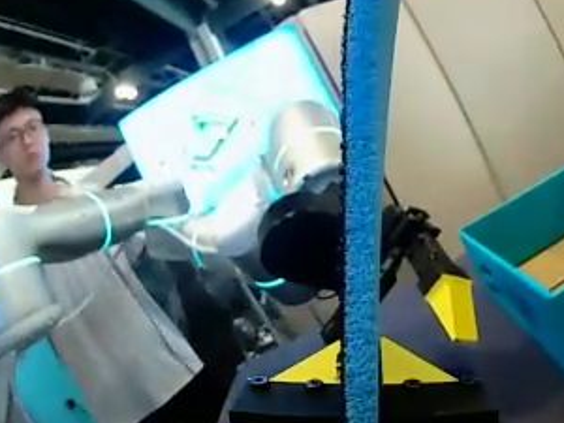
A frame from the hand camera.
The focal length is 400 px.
1. I wonder if pixel (282, 260) is further away from the camera than pixel (516, 296). Answer yes or no.
No
2. Give me the depth of pixel (448, 245).
204.1 cm
3. What is the distance between the camera and pixel (155, 2)?
489.7 cm
4. which is nearer, pixel (126, 397) or pixel (397, 386)
Pixel (397, 386)
5. Estimate the distance from the camera to pixel (491, 27).
190.1 cm
6. Work out how far pixel (155, 2) is from pixel (397, 386).
596.8 cm
